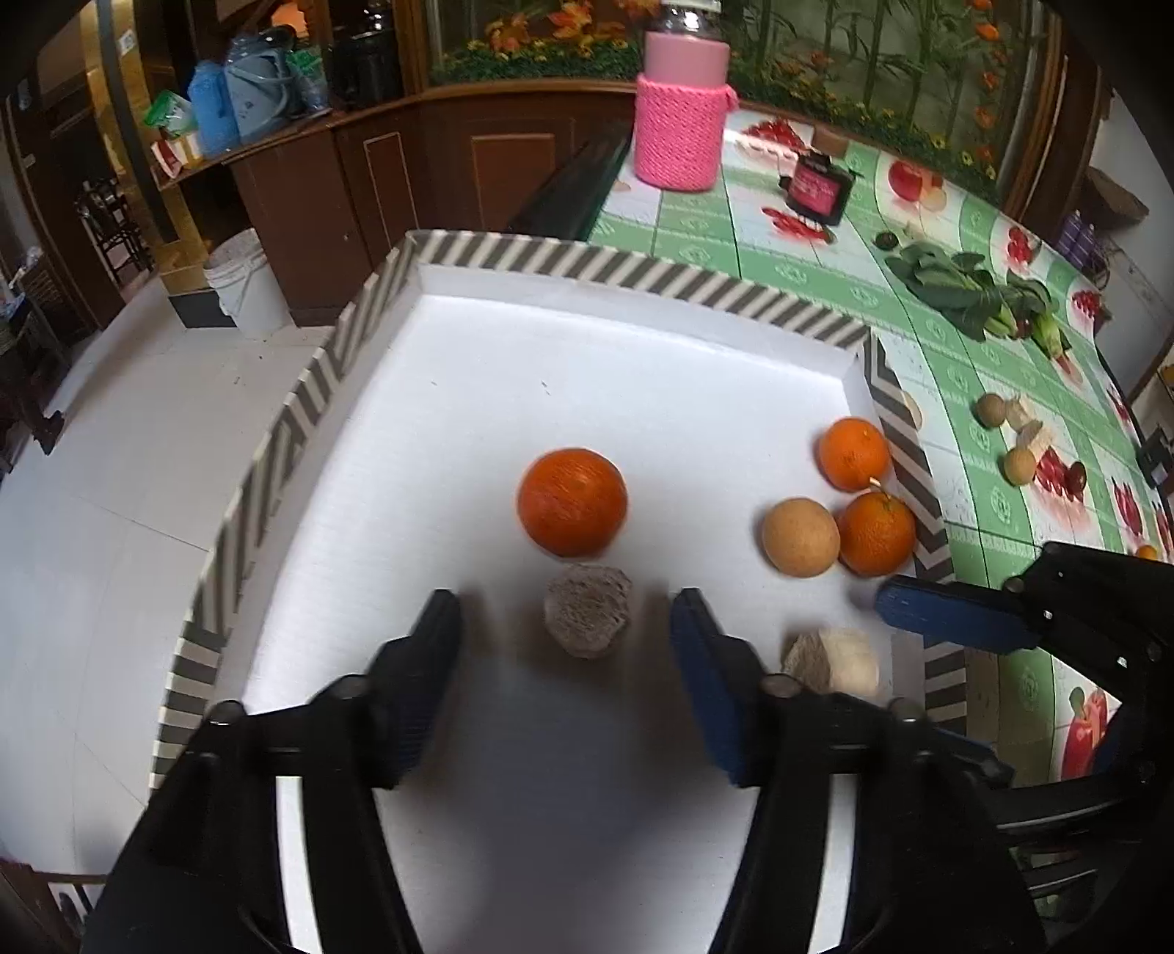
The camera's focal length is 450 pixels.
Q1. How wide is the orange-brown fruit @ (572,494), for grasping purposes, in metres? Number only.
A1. 0.031

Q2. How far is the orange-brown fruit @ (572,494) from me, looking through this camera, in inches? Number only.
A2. 4.9

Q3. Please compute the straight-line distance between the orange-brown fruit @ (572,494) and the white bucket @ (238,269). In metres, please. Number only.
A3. 1.690

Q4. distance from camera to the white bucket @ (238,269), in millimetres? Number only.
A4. 1135

